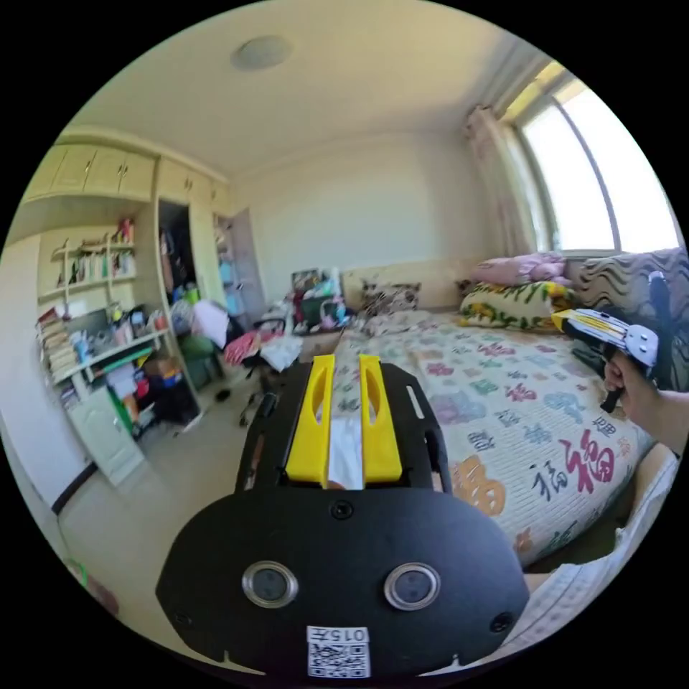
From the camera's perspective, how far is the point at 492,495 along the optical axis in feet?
0.92

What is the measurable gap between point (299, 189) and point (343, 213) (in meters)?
0.73

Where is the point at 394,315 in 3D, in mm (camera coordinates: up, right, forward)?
(376, 475, 2059)

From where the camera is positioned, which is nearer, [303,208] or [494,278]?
[494,278]

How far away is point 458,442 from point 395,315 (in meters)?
1.73

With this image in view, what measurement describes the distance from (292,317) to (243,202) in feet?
6.54

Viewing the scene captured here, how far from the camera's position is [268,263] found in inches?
100.19

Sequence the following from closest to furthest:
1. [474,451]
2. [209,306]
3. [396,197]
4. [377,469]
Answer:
[377,469], [474,451], [209,306], [396,197]

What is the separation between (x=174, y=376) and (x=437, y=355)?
7.118ft

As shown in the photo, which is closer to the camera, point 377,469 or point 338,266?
point 377,469

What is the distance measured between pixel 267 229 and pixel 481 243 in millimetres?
2990

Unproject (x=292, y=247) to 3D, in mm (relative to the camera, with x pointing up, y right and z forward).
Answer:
(1401, -769, 2464)

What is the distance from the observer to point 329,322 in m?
2.23

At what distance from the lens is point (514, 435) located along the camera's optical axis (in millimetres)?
407

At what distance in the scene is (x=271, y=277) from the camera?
2612mm

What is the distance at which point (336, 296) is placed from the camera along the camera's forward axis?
223.5cm

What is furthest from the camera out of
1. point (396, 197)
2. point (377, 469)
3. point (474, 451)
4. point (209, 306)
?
point (396, 197)

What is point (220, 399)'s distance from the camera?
6.718 feet

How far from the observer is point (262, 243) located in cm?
244.9

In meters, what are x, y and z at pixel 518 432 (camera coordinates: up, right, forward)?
(-0.223, 0.467, 0.409)

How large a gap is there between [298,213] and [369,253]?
112.3 cm

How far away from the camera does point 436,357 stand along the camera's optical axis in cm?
103.4

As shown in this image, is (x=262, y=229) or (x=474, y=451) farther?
(x=262, y=229)
